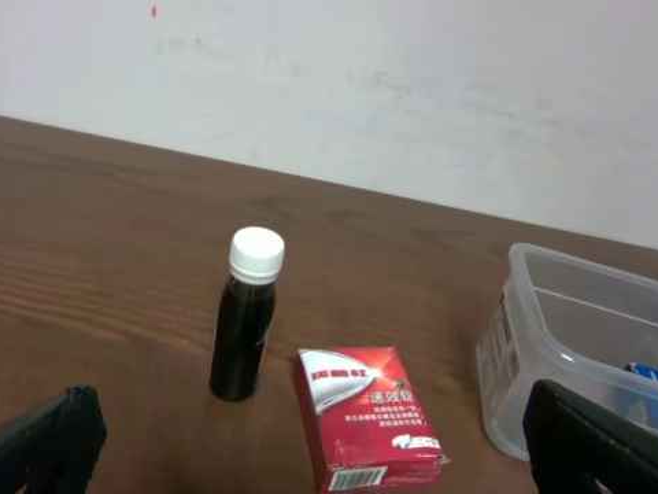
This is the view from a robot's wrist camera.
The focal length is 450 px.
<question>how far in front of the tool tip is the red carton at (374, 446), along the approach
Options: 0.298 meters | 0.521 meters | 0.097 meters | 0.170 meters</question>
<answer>0.097 meters</answer>
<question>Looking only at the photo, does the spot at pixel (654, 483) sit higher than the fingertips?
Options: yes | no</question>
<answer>no</answer>
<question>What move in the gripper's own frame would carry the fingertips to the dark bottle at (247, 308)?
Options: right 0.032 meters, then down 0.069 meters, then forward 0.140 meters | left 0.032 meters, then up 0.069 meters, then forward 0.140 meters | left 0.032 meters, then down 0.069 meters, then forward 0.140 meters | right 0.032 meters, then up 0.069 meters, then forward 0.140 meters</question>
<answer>left 0.032 meters, then down 0.069 meters, then forward 0.140 meters</answer>
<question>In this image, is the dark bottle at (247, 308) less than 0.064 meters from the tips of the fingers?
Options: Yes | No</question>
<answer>No</answer>
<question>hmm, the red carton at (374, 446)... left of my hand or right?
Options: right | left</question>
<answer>right</answer>
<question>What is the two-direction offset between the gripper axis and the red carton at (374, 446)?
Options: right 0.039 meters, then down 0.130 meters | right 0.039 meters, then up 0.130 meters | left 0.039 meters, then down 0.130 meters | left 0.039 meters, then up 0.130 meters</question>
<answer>right 0.039 meters, then down 0.130 meters</answer>
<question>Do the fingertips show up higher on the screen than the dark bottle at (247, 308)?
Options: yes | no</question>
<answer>no</answer>
